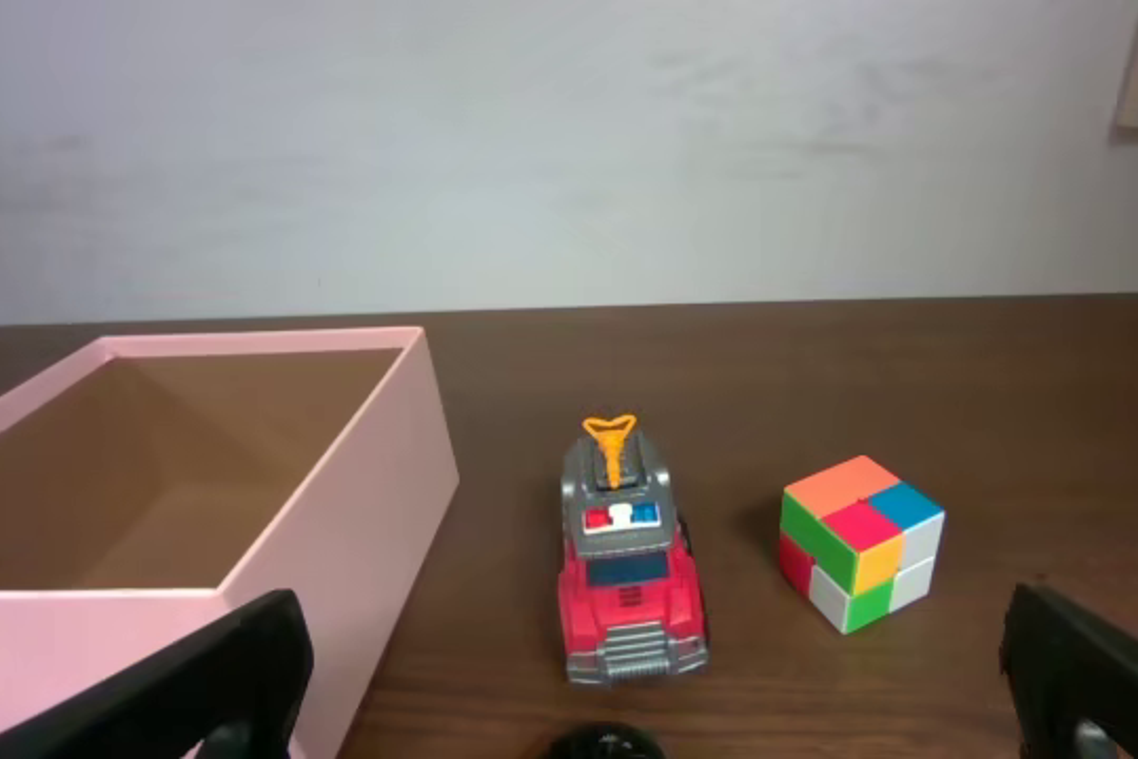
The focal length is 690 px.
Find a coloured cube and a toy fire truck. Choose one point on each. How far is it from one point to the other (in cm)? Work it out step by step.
Coloured cube: pixel (862, 526), depth ≈ 28.5 cm
Toy fire truck: pixel (633, 608), depth ≈ 26.2 cm
Offset across the image ≈ 9.9 cm
Depth offset = 28.5 - 26.2 = 2.3 cm
Distance = √(offset across the image² + depth offset²) = √(9.9² + 2.3²) = 10.2 cm
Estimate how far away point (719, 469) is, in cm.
40.7
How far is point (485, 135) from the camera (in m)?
0.57
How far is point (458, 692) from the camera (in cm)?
28.3
